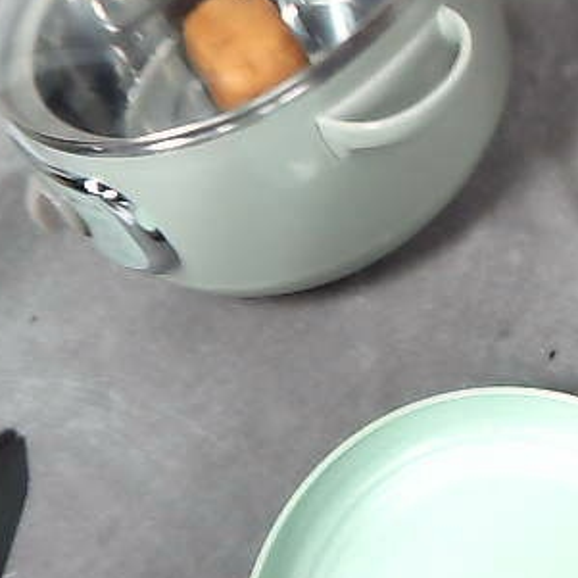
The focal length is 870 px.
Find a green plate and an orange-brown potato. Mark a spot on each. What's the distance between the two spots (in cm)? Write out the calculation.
Green plate: pixel (452, 565), depth ≈ 34.4 cm
Orange-brown potato: pixel (242, 48), depth ≈ 42.5 cm
Offset in the image plane ≈ 24.0 cm
Depth offset = 42.5 - 34.4 = 8.1 cm
Distance = sqrt(offset in the image plane^2 + depth offset^2) = sqrt(24.0^2 + 8.1^2) = 25.3 cm
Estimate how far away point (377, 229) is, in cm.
39.8
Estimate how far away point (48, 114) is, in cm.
40.6
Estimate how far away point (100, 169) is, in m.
0.37
